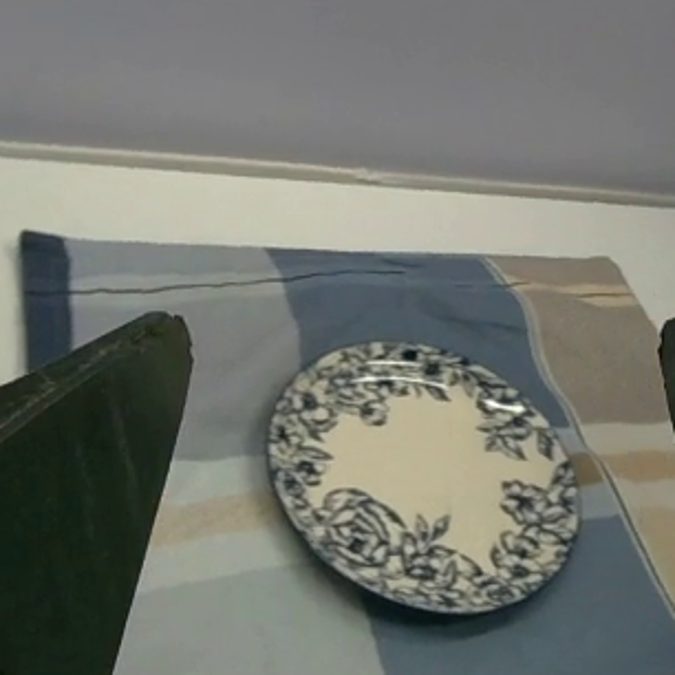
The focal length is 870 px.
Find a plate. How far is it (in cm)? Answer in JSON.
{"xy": [424, 479], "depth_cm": 57.4}
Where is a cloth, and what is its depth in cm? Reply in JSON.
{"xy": [248, 643], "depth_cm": 45.4}
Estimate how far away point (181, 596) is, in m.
0.461
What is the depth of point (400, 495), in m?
0.558
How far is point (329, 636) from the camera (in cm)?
47.2
